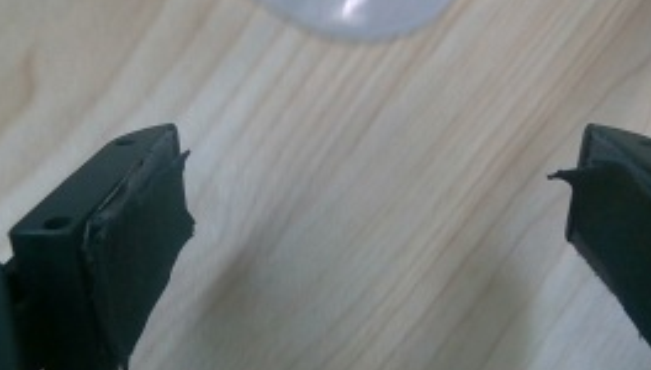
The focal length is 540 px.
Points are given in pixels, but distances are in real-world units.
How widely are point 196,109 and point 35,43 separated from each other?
49 millimetres

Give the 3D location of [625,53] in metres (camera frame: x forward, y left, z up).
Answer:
(0.137, -0.079, 0.035)

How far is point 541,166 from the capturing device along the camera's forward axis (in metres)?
0.12

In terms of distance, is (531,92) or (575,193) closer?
(575,193)

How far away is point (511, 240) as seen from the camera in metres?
0.12

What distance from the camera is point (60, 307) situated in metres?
0.07

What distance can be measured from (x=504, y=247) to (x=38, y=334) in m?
0.09

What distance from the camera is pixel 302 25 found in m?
0.14

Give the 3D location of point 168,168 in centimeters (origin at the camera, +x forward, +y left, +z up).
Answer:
(9.5, 2.8, 0.3)

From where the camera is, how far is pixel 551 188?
0.402 feet

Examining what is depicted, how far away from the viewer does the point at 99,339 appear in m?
0.07

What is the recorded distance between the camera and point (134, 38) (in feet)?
0.47

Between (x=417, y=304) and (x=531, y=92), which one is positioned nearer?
(x=417, y=304)

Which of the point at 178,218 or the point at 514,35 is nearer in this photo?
the point at 178,218

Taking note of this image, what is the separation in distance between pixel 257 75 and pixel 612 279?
9.2 cm

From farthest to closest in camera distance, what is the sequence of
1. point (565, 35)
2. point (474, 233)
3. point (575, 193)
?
1. point (565, 35)
2. point (474, 233)
3. point (575, 193)

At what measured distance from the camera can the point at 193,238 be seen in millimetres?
120

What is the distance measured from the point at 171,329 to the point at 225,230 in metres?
0.02

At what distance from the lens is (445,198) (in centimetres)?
12.2

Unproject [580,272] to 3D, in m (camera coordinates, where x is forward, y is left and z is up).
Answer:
(0.115, -0.055, -0.019)

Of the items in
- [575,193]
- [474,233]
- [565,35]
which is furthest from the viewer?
[565,35]

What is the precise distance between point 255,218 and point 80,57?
66mm

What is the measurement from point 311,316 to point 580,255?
0.191 ft
